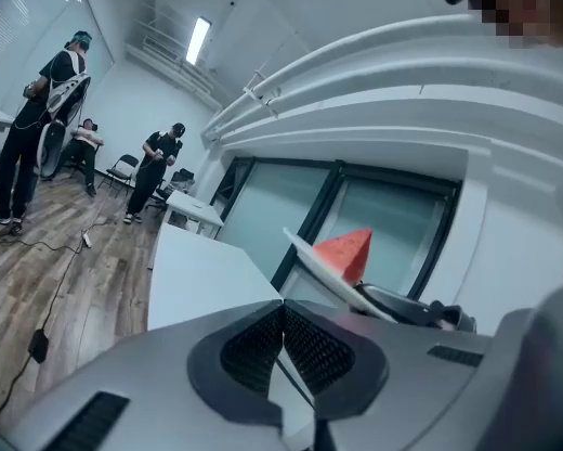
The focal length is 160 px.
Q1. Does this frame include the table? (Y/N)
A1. Y.

